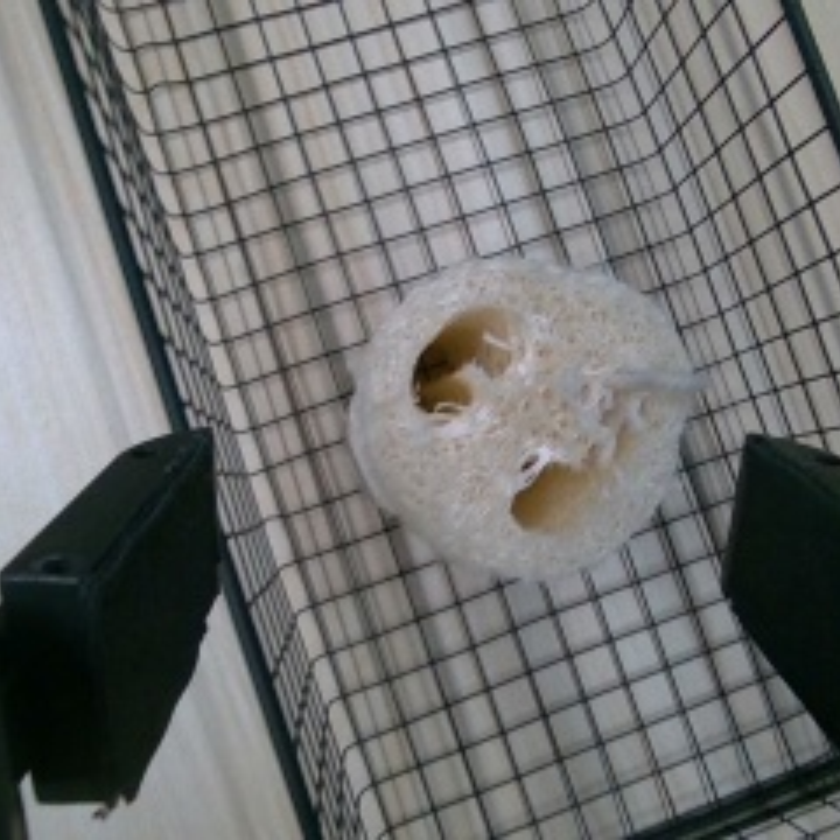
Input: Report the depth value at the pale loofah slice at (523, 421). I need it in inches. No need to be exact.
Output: 6
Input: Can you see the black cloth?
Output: No
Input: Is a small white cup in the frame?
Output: No
